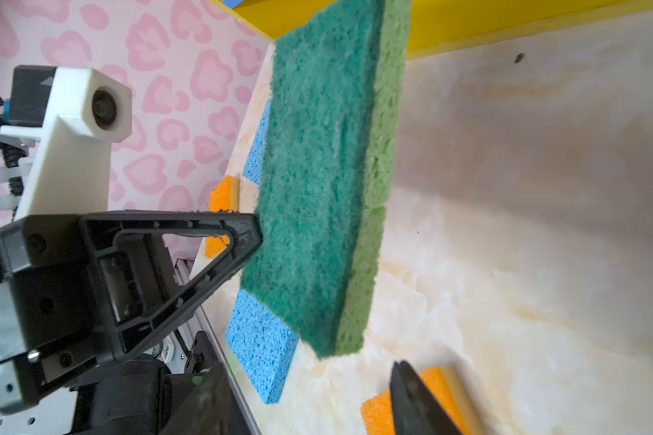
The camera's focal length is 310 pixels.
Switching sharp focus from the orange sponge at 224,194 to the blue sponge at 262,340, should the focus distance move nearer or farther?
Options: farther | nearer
nearer

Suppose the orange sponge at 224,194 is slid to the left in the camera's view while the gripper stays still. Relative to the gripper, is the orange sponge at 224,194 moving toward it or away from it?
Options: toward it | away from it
away from it

